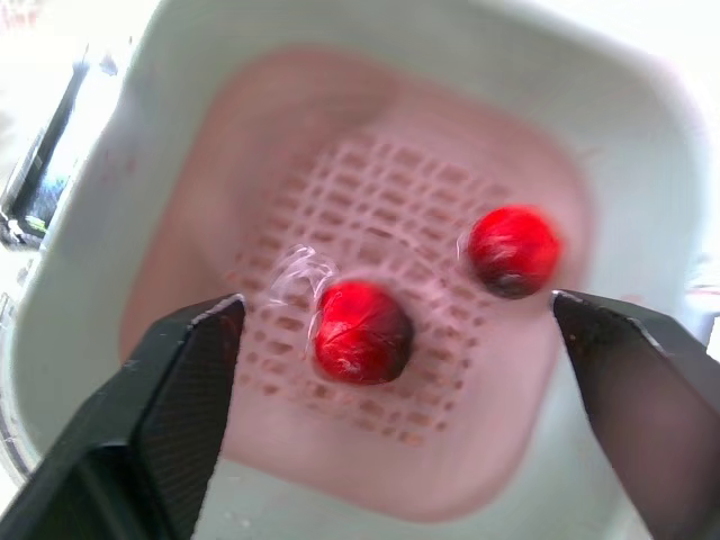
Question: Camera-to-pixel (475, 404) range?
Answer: Depth: 145 millimetres.

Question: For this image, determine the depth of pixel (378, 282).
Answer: It's 147 millimetres away.

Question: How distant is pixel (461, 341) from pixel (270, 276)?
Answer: I get 67 millimetres.

